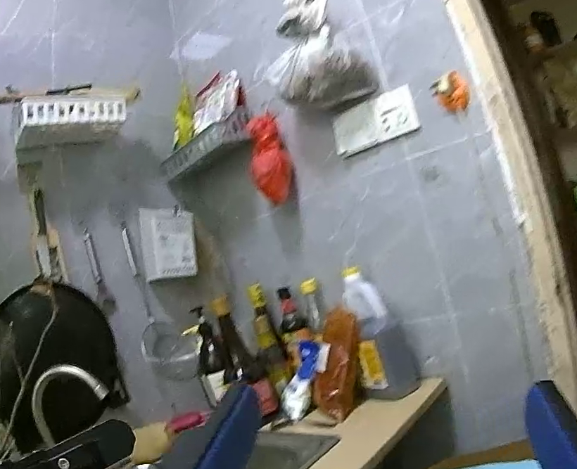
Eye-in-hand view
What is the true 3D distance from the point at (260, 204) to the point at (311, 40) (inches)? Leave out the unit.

15.6

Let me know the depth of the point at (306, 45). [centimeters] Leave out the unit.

77.4

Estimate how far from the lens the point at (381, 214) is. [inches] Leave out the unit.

31.7

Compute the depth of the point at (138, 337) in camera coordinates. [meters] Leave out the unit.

0.922

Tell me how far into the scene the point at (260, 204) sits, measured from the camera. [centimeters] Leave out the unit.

101.5

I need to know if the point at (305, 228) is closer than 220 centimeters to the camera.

Yes

